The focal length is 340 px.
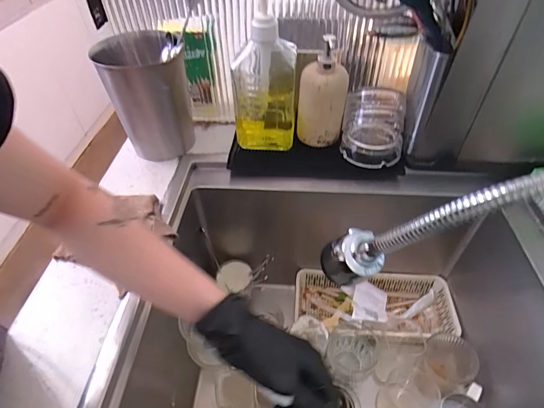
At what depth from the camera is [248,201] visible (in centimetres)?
60.6

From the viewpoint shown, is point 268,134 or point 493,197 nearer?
point 493,197

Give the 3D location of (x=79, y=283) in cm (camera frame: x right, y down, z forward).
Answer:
(-24.8, 10.3, 44.4)

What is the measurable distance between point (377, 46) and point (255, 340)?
53.0 cm

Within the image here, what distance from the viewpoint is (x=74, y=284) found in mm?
444

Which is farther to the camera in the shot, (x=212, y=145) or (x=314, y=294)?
(x=314, y=294)

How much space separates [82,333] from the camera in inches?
15.62

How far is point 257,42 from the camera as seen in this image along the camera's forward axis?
538mm

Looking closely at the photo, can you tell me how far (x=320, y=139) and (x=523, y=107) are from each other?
0.30 metres

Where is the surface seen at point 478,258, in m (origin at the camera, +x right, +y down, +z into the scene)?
(0.413, 0.108, 0.686)

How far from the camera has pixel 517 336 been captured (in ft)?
2.16

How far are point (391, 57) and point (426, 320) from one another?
1.687 feet

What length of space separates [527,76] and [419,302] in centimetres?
45.4

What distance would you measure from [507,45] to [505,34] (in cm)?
1.4

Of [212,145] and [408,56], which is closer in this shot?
[408,56]

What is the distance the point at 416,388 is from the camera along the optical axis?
609mm

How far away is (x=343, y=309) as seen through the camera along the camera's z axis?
688 millimetres

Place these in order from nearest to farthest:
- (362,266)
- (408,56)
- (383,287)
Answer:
1. (362,266)
2. (408,56)
3. (383,287)

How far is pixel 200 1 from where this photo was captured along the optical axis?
537 millimetres

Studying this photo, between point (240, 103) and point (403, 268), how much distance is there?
0.47m

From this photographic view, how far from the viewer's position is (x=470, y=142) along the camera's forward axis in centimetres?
52.3

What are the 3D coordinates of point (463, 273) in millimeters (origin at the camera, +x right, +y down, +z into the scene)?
(395, 144, 709)

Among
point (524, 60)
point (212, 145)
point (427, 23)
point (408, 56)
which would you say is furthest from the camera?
point (212, 145)
